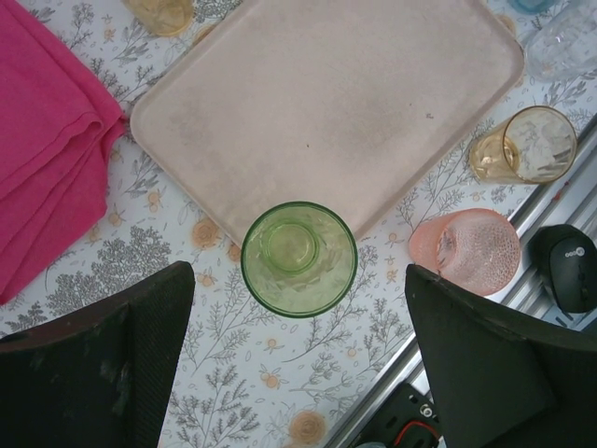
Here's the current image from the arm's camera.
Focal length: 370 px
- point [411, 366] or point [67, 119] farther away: Point [411, 366].
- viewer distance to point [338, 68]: 40.2 cm.
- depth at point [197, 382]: 39.6 cm.
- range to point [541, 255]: 40.1 cm.
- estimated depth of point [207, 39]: 38.7 cm.
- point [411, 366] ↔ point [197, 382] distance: 23.9 cm.
